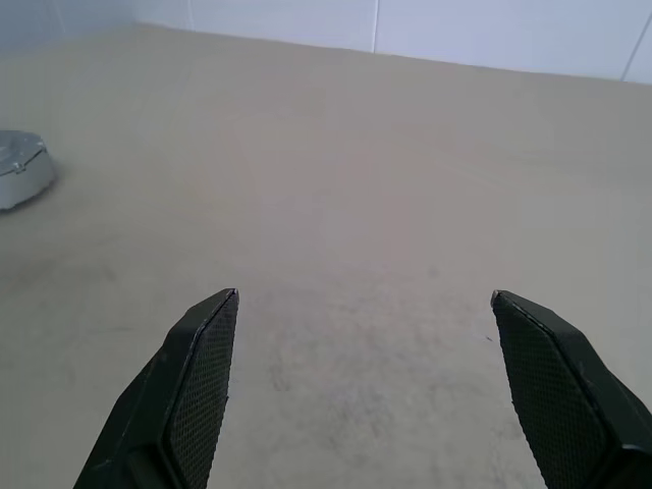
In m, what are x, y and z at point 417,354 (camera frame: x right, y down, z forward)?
(0.047, 0.053, 0.193)

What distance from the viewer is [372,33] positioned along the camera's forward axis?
60.3 centimetres

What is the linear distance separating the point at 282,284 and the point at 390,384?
0.262 feet

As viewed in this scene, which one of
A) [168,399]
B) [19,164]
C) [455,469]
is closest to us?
[168,399]

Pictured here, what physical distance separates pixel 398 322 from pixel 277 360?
65mm

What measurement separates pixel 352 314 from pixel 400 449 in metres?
0.07

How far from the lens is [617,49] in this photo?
493mm

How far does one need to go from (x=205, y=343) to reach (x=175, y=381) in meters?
0.01

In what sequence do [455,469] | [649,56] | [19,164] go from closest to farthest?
1. [455,469]
2. [19,164]
3. [649,56]

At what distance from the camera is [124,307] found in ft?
0.70

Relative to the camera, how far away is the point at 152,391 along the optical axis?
0.07m

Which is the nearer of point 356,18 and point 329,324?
point 329,324

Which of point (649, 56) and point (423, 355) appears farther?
point (649, 56)

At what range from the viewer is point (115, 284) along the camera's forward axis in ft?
0.74

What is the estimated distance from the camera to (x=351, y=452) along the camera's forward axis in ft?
0.52

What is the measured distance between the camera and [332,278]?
0.23 meters

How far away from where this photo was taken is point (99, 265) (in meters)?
0.24

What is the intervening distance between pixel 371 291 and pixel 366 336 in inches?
1.16

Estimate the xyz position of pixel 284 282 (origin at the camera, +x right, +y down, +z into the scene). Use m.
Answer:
(-0.020, 0.021, 0.225)

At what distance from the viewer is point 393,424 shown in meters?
0.17

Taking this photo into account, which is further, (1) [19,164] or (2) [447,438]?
(1) [19,164]

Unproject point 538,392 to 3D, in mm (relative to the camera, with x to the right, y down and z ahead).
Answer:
(44, 30, 81)

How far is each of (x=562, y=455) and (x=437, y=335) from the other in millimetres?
130
